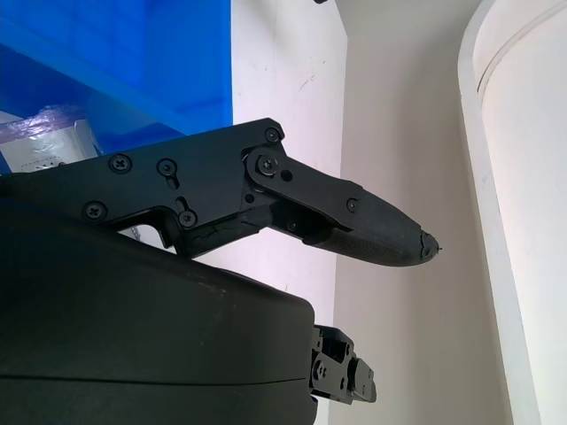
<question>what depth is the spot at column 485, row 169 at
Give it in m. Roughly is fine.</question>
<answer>0.53m.</answer>
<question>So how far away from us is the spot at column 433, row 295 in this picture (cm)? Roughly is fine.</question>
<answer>51cm.</answer>
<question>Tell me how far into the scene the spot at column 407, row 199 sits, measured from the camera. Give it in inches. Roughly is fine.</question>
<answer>23in.</answer>
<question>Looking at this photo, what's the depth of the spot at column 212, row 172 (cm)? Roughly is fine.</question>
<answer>8cm.</answer>
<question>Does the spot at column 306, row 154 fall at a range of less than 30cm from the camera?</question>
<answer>No.</answer>
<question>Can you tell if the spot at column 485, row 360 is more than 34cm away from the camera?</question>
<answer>Yes.</answer>
